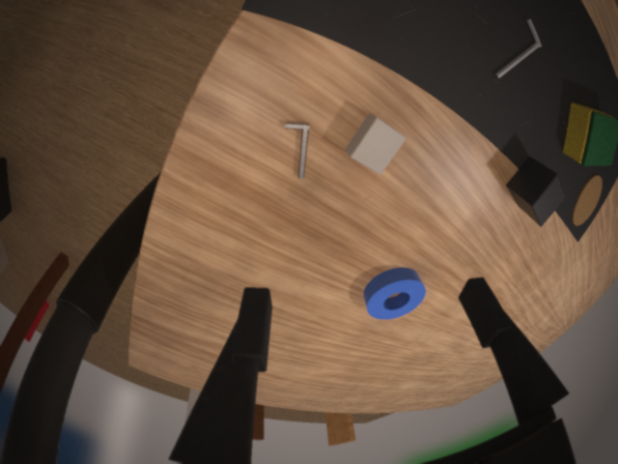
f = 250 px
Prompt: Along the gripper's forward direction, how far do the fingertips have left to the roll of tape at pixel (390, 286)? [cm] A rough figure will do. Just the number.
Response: 10

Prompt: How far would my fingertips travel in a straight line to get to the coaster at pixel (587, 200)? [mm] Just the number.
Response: 423

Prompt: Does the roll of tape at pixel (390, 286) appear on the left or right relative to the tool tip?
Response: right

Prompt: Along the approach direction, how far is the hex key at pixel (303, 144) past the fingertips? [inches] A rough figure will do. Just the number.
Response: 4

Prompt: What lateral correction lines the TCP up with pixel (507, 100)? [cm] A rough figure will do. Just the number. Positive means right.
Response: 15

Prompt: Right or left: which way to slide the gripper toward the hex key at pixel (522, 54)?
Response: right

